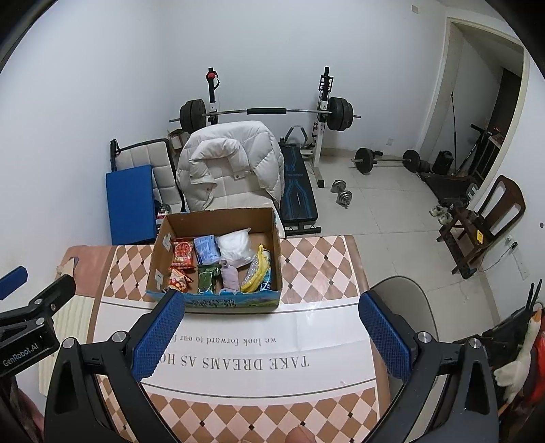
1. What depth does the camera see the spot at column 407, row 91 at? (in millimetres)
The spot at column 407, row 91 appears at a camera distance of 1605 mm.
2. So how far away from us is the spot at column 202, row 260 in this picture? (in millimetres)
The spot at column 202, row 260 sits 586 mm from the camera.
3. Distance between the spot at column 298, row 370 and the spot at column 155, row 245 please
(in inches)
The estimated distance from the spot at column 155, row 245 to the spot at column 298, row 370 is 19.9 in.
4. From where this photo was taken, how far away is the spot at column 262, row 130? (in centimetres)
The distance from the camera to the spot at column 262, row 130 is 103.5 cm.
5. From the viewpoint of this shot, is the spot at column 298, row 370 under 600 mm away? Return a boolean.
true
